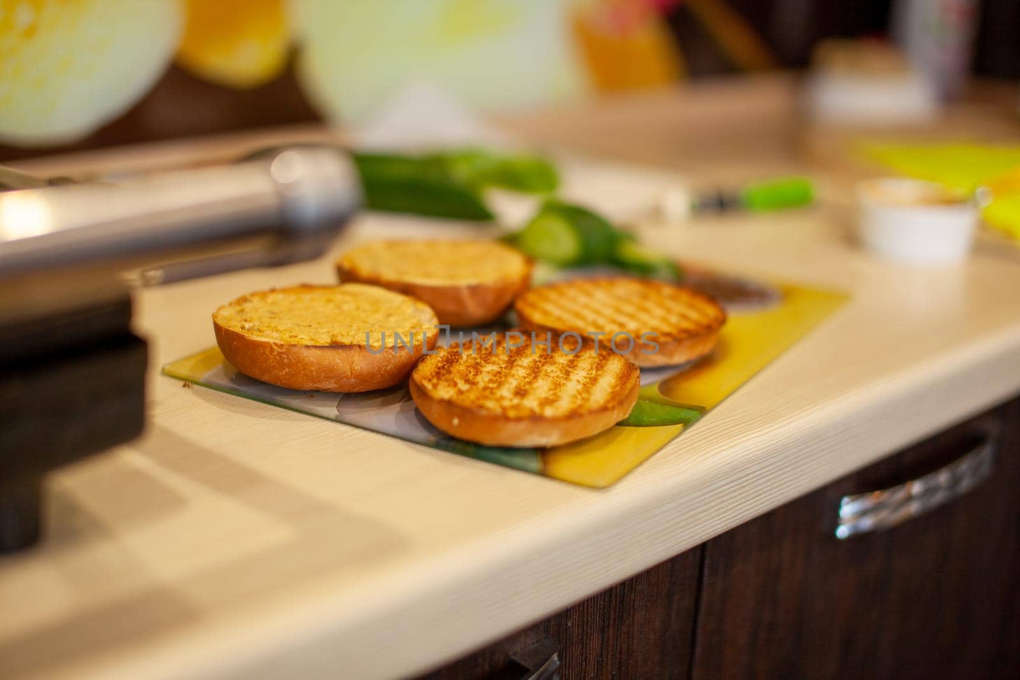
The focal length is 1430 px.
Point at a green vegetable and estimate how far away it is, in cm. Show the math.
Pixel: (417, 188)
Edges: (358, 170), (492, 213)
Apparent size = sqrt((492 - 358)**2 + (213 - 170)**2) = 141 px
Physical size ~ 9.8 cm
Depth = focal length * physical size / apparent size = 1430 * 9.8 / 141 = 99.4 cm
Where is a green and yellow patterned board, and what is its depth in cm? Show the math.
Pixel: (586, 454)
Edges: (163, 372), (841, 301)
Apparent size = sqrt((841 - 163)**2 + (372 - 301)**2) = 682 px
Physical size ~ 32.7 cm
Depth = focal length * physical size / apparent size = 1430 * 32.7 / 682 = 68.6 cm
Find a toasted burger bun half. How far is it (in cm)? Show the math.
Pixel: (523, 394)
Edges: (412, 392), (637, 394)
Apparent size = sqrt((637 - 412)**2 + (394 - 392)**2) = 225 px
Physical size ~ 10.2 cm
Depth = focal length * physical size / apparent size = 1430 * 10.2 / 225 = 64.8 cm
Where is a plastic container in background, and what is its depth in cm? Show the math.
Pixel: (915, 221)
Edges: (860, 208), (973, 234)
Apparent size = sqrt((973 - 860)**2 + (234 - 208)**2) = 116 px
Physical size ~ 7.9 cm
Depth = focal length * physical size / apparent size = 1430 * 7.9 / 116 = 97.4 cm
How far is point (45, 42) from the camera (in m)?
0.971
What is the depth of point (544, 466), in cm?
62.4
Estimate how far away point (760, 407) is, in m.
0.699
